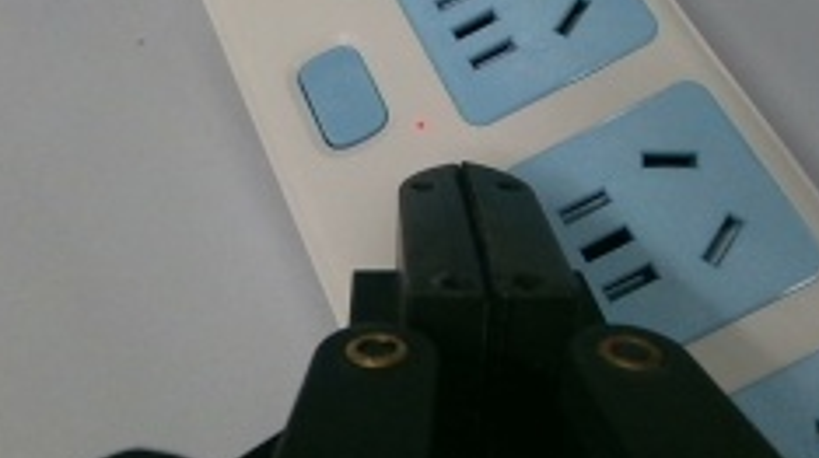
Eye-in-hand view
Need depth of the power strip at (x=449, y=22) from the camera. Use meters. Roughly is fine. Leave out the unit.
0.13
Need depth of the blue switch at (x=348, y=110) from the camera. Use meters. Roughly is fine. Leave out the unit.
0.13
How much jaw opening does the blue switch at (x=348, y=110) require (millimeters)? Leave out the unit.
11
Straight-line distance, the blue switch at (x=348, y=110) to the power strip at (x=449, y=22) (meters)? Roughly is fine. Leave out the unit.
0.02
